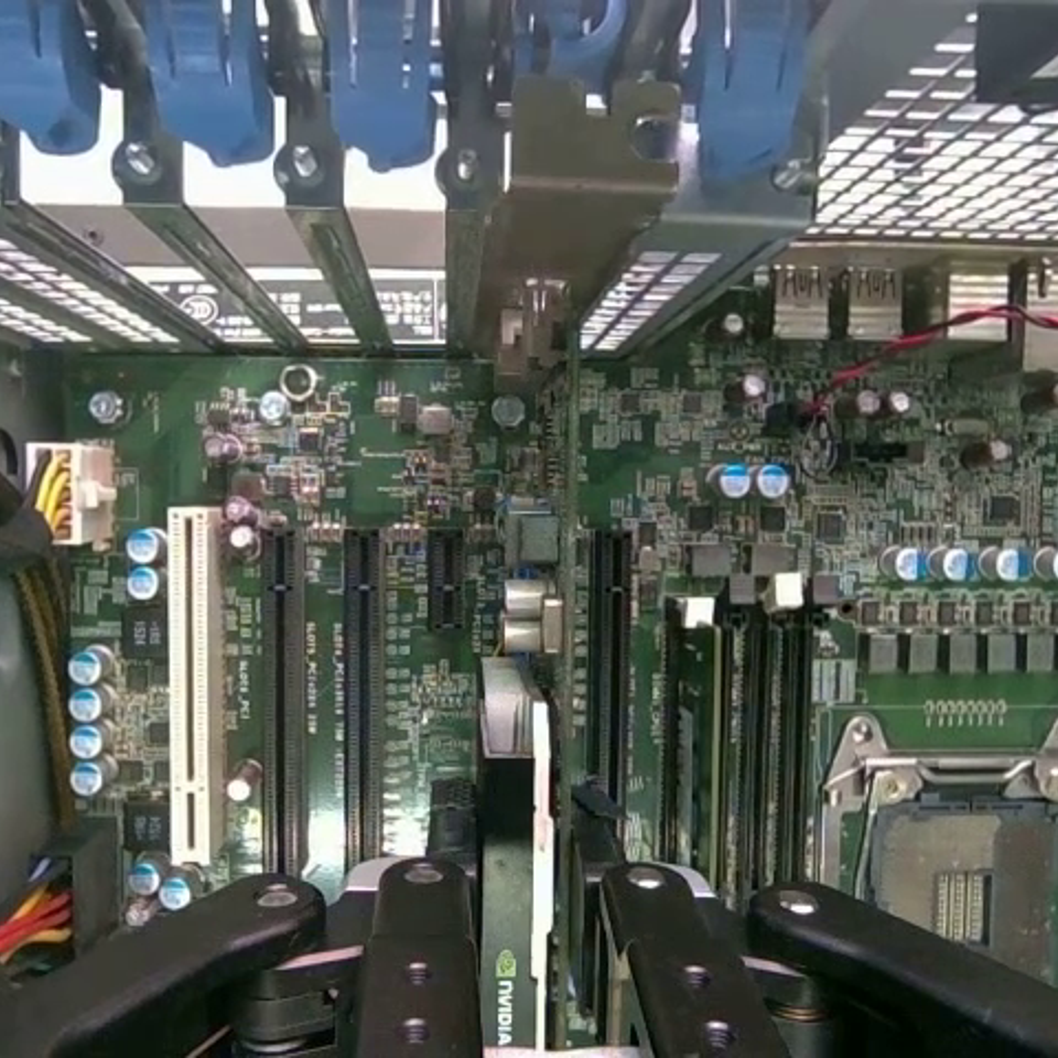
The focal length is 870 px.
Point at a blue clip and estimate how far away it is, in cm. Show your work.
Position in the image: (382, 67)
Edge pixels: (329, 88), (432, 78)
Size in the image = √((432 − 329)² + (88 − 78)²) = 103 px
True size ≈ 1.2 cm
Distance = focal length × true size / size in the image = 870 × 1.2 / 103 = 10.1 cm
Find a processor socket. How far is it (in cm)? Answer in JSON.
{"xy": [966, 849], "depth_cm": 22.6}
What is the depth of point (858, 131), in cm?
13.0
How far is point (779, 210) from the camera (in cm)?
11.1
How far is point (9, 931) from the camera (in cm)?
18.0
